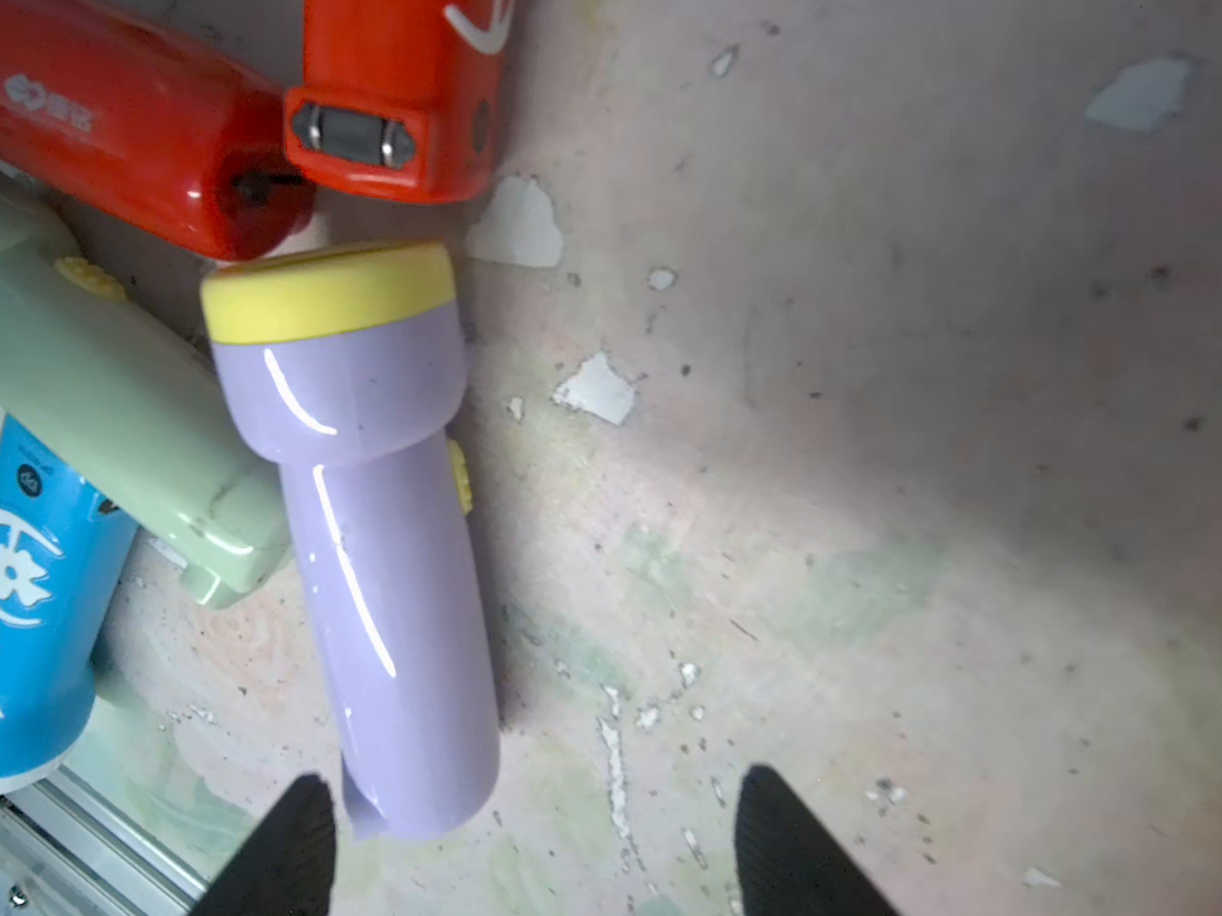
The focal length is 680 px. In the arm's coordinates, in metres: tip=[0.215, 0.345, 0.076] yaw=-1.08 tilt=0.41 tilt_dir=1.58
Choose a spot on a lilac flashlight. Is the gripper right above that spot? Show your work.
Lilac flashlight: at (370, 520)
Spot straight below the gripper: (623, 578)
Gap right in the image: about -0.041 m
Gap up in the image: about 0.021 m
Image right, in the arm's axes = (cos(yaw), sin(yaw)) = (cos(-1.08), sin(-1.08)) = (0.471, -0.882)
Image up, in the arm's axes = (-sin(yaw), cos(yaw)) = (0.882, 0.471)
Move = gap right * image right + gap up * image up = -0.041 * (0.471, -0.882) + 0.021 * (0.882, 0.471) = (-0.001, 0.046) m
Target = tip + move = (0.215, 0.345) + (-0.001, 0.046) = (0.214, 0.391) m
Distance to move = sqrt((-0.001)^2 + 0.046^2) = 0.046 m
Lined up (within 0.02 m)? 0.046 >= 0.02, so no
